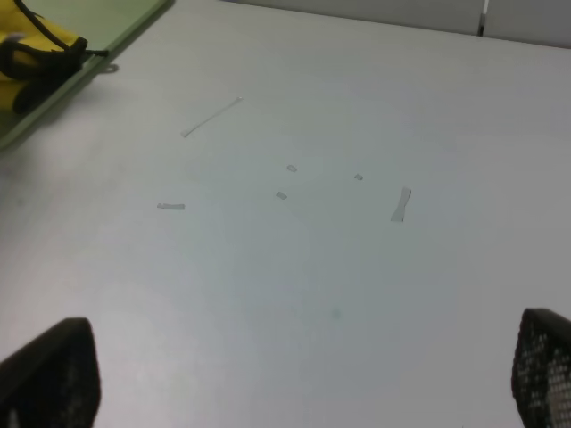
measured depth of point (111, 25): 74 centimetres
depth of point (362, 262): 44 centimetres
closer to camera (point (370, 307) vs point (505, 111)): point (370, 307)
